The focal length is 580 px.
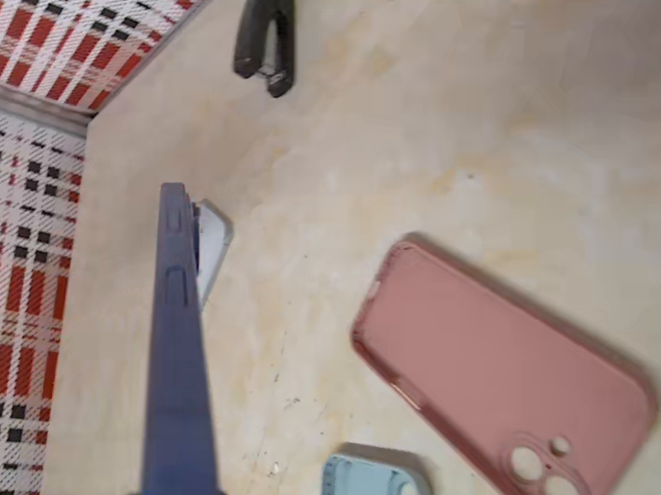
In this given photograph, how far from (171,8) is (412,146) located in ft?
1.608

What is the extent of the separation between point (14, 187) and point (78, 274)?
0.198m

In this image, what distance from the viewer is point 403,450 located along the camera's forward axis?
14.10 inches

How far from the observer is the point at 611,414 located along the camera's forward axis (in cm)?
29.2

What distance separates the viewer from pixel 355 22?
17.88 inches

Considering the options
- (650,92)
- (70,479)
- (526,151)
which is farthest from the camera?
(70,479)

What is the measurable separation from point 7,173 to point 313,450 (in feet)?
2.297

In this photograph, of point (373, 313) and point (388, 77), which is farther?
point (388, 77)

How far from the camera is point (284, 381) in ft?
1.430

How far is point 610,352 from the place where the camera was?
29.7 centimetres

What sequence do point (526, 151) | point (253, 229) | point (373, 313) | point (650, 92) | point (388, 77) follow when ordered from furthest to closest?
point (253, 229) → point (388, 77) → point (373, 313) → point (526, 151) → point (650, 92)

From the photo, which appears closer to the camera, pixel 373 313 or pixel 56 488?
pixel 373 313

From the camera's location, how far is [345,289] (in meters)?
0.411

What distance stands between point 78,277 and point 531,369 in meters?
0.648

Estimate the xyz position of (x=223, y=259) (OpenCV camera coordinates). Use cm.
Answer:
(-10.0, 1.1, 52.1)

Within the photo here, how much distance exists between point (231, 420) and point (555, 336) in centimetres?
25.5

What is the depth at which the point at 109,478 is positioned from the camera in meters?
0.597

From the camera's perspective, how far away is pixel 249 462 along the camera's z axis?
44.5 centimetres

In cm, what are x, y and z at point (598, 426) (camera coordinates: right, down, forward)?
(10.6, 7.0, 29.5)

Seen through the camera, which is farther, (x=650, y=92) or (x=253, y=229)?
(x=253, y=229)

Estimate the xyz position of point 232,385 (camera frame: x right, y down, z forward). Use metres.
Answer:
(-0.083, 0.106, 0.477)

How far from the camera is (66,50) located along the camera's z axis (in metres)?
0.777

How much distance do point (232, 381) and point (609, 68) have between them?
32.1 centimetres
